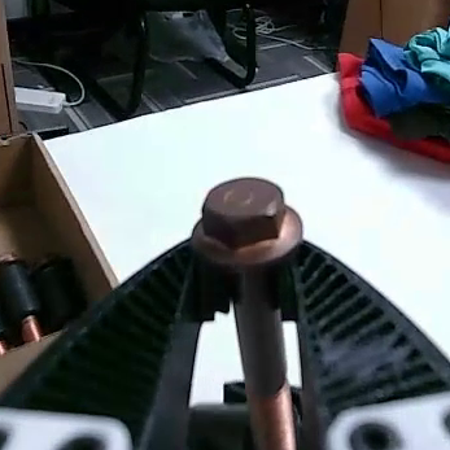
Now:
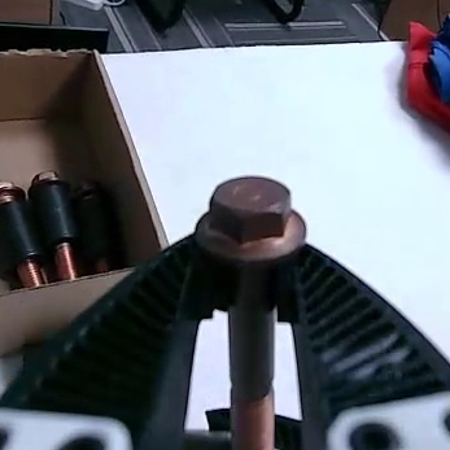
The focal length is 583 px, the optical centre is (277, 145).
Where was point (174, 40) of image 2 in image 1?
hidden
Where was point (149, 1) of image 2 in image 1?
[108, 94]
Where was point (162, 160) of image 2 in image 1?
[118, 223]
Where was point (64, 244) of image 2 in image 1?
[29, 317]
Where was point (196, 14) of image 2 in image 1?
[155, 97]
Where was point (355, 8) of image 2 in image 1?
[308, 60]
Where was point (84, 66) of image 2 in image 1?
[27, 150]
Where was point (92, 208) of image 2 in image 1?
[52, 278]
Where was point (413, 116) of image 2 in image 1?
[355, 136]
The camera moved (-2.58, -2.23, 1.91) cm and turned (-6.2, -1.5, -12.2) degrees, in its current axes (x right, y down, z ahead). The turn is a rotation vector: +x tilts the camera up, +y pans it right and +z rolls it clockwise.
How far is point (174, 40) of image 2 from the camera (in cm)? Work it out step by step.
In image 1: hidden, so can't triangulate
Depth by eye ≈ 178.3 cm
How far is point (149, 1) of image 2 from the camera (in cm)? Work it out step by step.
In image 1: (108, 94)
Lens distortion: small
With the camera's turn undone = (108, 94) rotated by (6.2, 1.5, 12.2) degrees = (143, -3)
Parallax in x = 143 − 149 = -6 px, too small to triangulate
Depth by eye ≈ 187.0 cm
